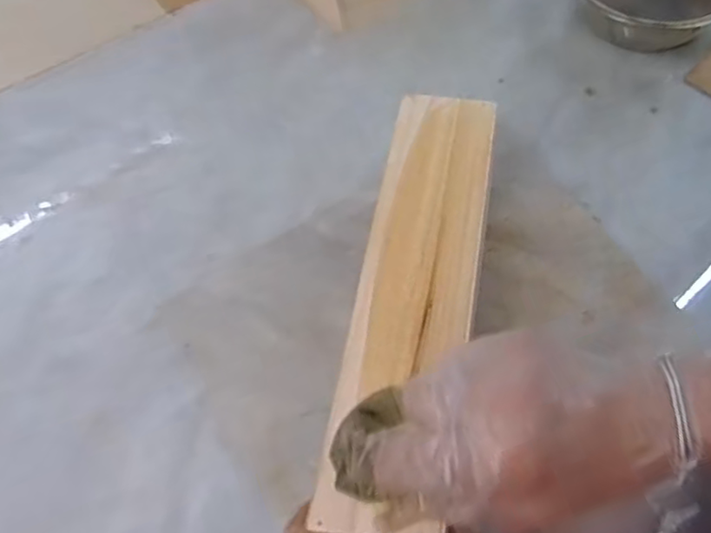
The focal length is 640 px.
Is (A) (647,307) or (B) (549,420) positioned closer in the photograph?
(B) (549,420)

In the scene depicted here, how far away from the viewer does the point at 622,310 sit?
43.7 centimetres

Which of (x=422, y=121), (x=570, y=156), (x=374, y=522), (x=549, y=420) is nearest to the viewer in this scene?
(x=549, y=420)

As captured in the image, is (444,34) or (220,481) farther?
(444,34)

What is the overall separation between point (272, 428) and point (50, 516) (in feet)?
0.459

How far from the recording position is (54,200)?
56.0cm

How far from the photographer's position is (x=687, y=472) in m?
0.251

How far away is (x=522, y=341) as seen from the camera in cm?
28.7

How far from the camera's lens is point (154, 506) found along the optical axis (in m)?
0.444

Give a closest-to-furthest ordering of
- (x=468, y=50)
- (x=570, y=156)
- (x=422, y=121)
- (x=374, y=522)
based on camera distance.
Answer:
(x=374, y=522), (x=422, y=121), (x=570, y=156), (x=468, y=50)

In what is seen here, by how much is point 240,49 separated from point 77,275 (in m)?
0.247

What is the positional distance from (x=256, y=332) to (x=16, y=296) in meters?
0.182

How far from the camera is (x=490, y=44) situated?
0.591 m

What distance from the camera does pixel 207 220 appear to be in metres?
0.534

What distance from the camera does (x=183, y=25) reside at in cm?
65.2

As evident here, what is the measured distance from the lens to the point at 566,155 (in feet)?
1.683

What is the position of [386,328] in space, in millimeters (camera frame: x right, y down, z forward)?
(19, 33, 352)

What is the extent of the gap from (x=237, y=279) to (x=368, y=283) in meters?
0.161

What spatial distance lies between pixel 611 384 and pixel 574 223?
9.28 inches

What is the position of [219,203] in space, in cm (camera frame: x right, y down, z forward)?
(-10.2, -5.1, 54.0)

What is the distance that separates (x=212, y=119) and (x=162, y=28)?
0.456 feet

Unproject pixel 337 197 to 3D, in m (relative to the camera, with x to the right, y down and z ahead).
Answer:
(-0.010, -0.056, 0.523)

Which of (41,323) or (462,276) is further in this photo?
(41,323)
